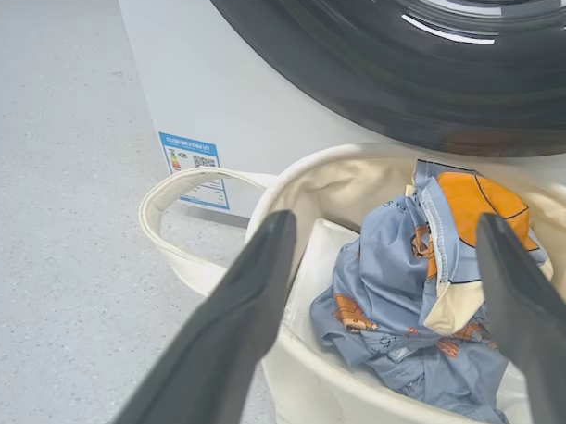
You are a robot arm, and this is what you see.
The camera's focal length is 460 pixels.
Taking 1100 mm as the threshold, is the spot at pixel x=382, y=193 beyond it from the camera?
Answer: no
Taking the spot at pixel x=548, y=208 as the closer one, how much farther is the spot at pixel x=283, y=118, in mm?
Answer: about 92 mm
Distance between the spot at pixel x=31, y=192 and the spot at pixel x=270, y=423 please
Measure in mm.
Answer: about 503 mm
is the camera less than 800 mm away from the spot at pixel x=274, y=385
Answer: yes
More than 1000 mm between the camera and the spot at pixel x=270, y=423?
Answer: no
